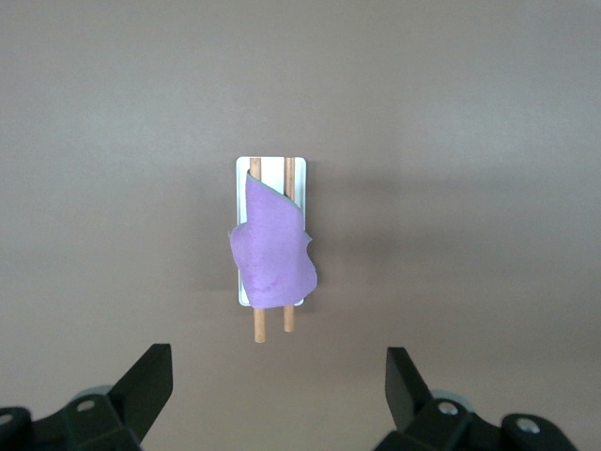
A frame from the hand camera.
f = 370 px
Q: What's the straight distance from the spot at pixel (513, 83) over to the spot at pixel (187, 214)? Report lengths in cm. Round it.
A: 55
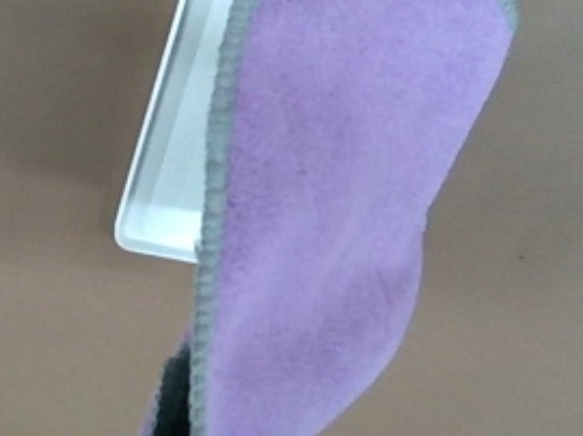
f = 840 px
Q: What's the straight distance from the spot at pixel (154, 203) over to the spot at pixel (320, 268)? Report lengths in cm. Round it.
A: 22
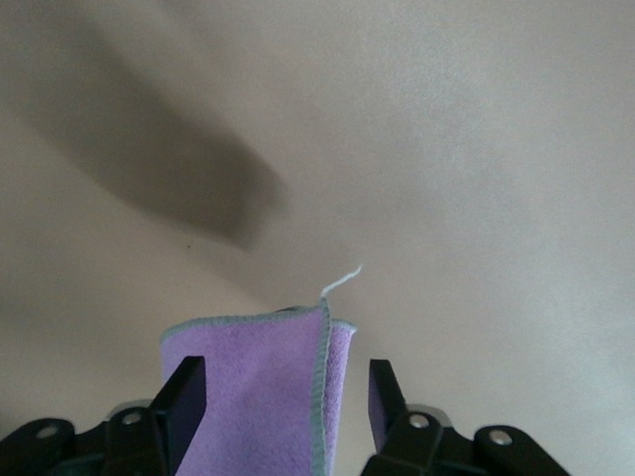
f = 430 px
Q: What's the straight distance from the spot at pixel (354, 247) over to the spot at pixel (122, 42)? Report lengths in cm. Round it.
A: 22
